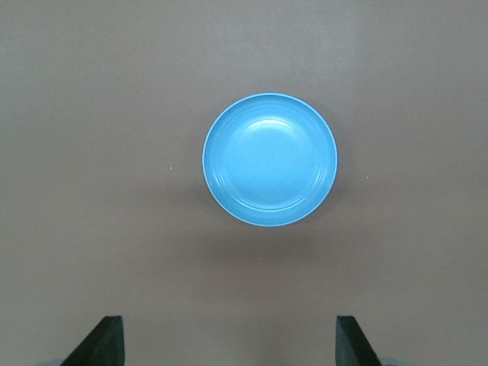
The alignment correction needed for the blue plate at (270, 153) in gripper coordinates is 3.5 cm to the right and 8.0 cm up.
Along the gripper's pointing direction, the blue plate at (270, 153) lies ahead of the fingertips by 38.7 cm.
